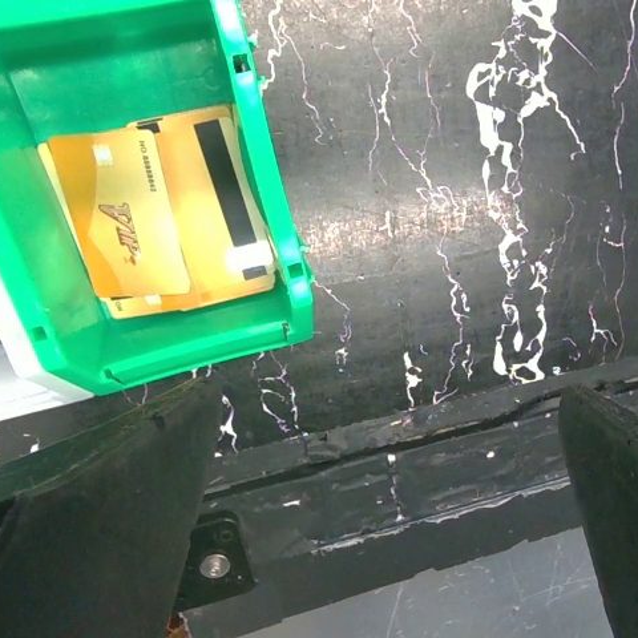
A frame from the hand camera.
what's the forward distance to the green plastic bin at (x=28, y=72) from the fingertips along the approach axis
(in centimetres) Digits only. 18.4
Horizontal alignment with the green plastic bin requires moving which way, left or right? left
